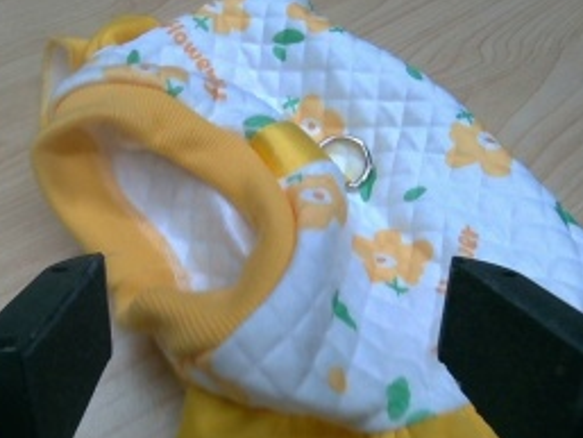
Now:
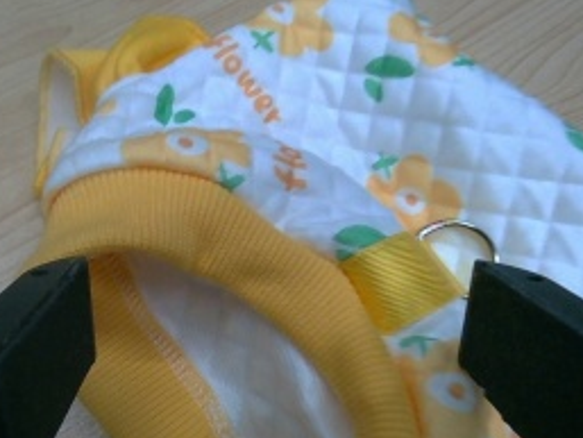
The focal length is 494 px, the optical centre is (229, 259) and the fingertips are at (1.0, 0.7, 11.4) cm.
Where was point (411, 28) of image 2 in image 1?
[302, 11]
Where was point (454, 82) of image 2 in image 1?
[330, 41]
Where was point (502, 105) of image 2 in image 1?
[363, 54]
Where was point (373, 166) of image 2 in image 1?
[283, 106]
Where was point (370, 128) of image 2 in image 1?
[280, 80]
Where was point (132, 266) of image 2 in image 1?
[111, 164]
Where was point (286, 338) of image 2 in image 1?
[213, 188]
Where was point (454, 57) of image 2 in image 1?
[331, 27]
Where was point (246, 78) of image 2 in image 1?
[190, 47]
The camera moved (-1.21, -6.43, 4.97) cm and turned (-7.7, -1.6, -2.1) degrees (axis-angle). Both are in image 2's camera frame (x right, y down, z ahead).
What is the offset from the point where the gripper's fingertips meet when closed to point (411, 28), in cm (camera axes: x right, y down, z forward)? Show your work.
Same point in image 1: (302, 11)
Lens distortion: small
Corrected for the turn = (302, 11) rotated by (7.7, 1.6, 2.1) degrees = (334, -77)
Shift in y = -77 - 28 = -105 px
Pixels from centre = -77 - 259 = -336 px
Depth = (focal length × move down - pixels from centre × move ahead) / shift = (494 × (-6.43) - (-336) × 4.97) / (-105) = (-3176.42 - (-1669.92)) / (-105) = -1506.5 / (-105) = 14.3 cm
Right of the camera = (x - centre x) × depth / focal length = (411 - 229) × 14.3 / 494 = 5.3 cm
Down from the camera = (y - centre y) × depth / focal length = (28 - 259) × 14.3 / 494 = -6.7 cm
Offset = (right, down, depth) - fingertips = (5.3, -6.7, 14.3) - (1.0, 0.7, 11.4) = (4.3, -7.4, 2.9) cm
Is that point where the fingertips would close? no
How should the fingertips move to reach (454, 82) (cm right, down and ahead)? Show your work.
Same point in image 1: (330, 41)
Lens distortion: small
Corrected for the turn = (330, 41) rotated by (7.7, 1.6, 2.1) degrees = (362, -41)
Shift in y = -41 - 82 = -123 px
Pixels from centre = -41 - 259 = -300 px
Depth = (focal length × move down - pixels from centre × move ahead) / shift = (494 × (-6.43) - (-300) × 4.97) / (-123) = (-3176.42 - (-1491)) / (-123) = -1685.42 / (-123) = 13.7 cm
Right of the camera = (x - centre x) × depth / focal length = (454 - 229) × 13.7 / 494 = 6.2 cm
Down from the camera = (y - centre y) × depth / focal length = (82 - 259) × 13.7 / 494 = -4.9 cm
Offset = (right, down, depth) - fingertips = (6.2, -4.9, 13.7) - (1.0, 0.7, 11.4) = (5.2, -5.6, 2.3) cm
Is that point where the fingertips would close? no
